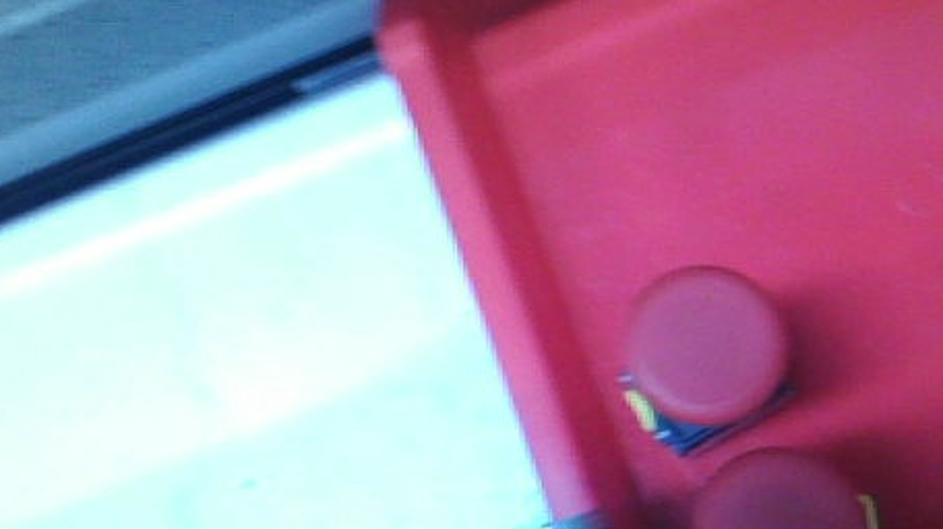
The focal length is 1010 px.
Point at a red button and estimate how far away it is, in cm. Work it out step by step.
Position in the image: (706, 346)
Edge pixels: (629, 346), (786, 346)
Size in the image = 786 - 629 = 157 px
Real size ≈ 3.5 cm
Depth = focal length × real size / size in the image = 1010 × 3.5 / 157 = 22.5 cm
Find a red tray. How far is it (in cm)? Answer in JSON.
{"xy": [913, 102], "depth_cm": 29.8}
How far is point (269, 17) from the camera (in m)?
0.282
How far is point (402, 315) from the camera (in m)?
0.314
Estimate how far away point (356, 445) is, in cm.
31.0
